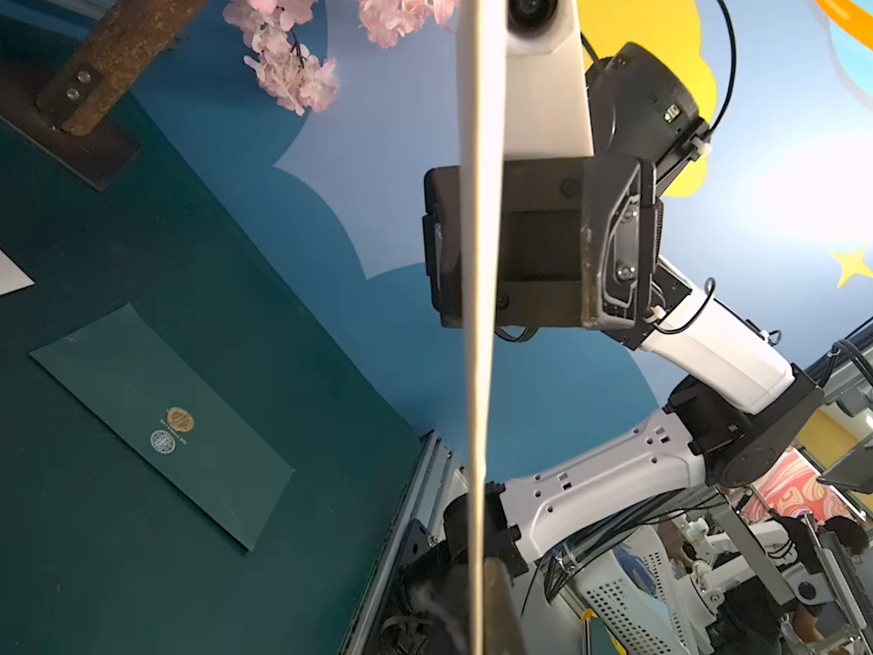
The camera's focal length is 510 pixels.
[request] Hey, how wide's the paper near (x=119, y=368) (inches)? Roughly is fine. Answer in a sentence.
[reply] A grasp on the paper near (x=119, y=368) requires a jaw opening of about 3 in.
